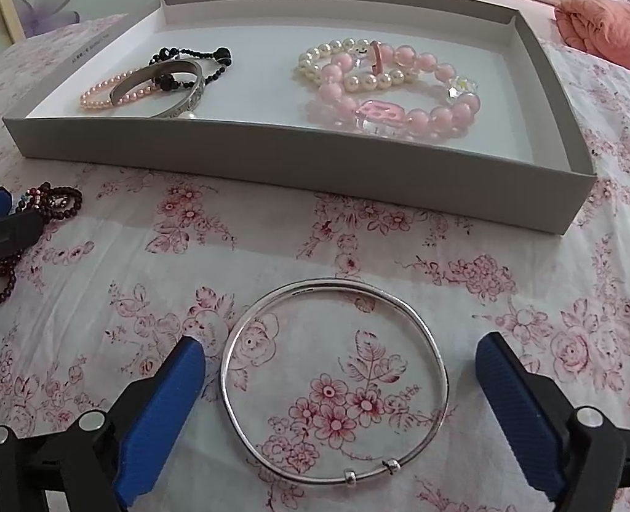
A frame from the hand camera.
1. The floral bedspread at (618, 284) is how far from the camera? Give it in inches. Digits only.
4.8
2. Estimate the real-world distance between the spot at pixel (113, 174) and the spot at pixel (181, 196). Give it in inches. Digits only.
2.0
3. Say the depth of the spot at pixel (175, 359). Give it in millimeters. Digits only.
97
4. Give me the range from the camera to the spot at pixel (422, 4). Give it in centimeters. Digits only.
23.9
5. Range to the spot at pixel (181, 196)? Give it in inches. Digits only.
6.4
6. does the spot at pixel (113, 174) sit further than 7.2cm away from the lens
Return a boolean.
true
